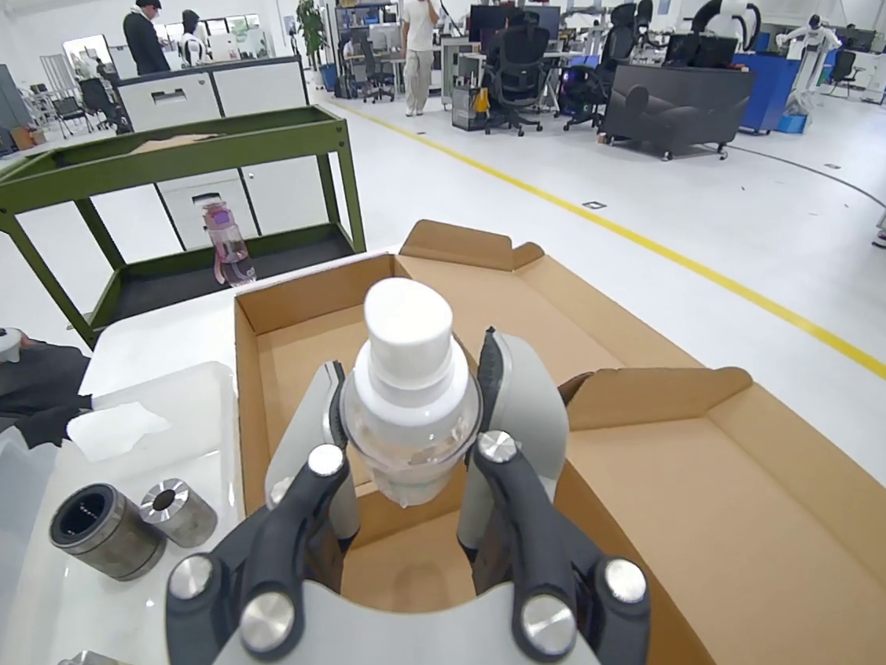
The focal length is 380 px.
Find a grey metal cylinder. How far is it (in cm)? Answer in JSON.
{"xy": [101, 527], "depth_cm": 25.7}
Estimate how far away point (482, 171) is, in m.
2.87
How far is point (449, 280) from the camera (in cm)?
48.8
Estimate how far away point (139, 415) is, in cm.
33.0
